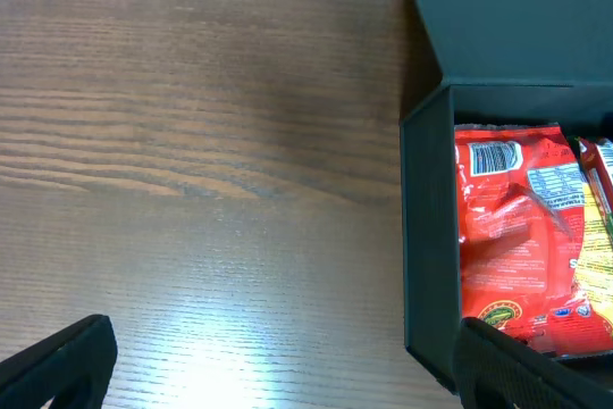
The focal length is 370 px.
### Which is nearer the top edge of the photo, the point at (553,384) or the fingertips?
The fingertips.

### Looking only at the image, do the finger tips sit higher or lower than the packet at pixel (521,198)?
Lower.

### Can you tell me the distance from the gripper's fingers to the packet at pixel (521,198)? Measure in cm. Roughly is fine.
21 cm.

